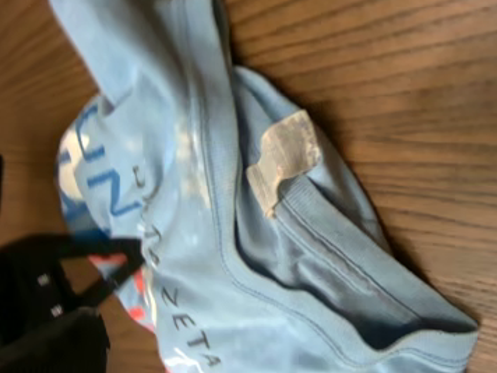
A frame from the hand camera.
What forward advance puts the fingertips level with the blue cloth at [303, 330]? 10.8 cm in the pointing direction.
The gripper needs to line up with the blue cloth; what side-to-side move does that take? 0.8 cm left, roughly.
